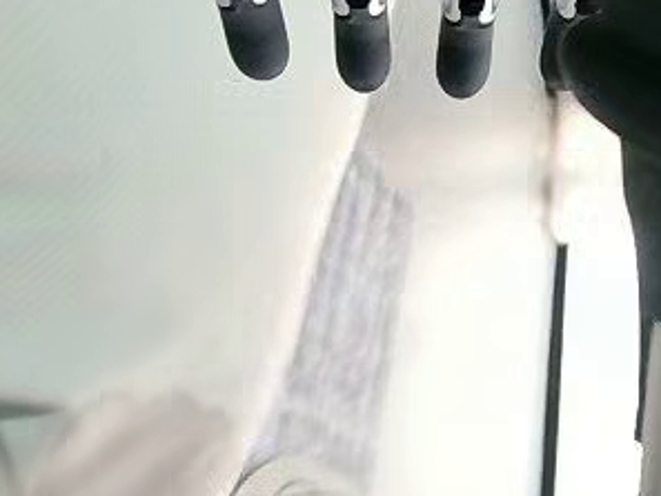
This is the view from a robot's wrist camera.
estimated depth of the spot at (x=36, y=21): 0.25 m
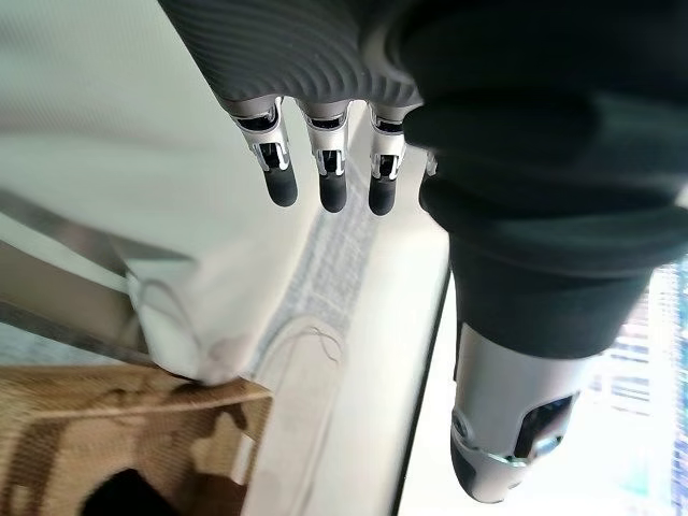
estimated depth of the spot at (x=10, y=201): 0.27 m
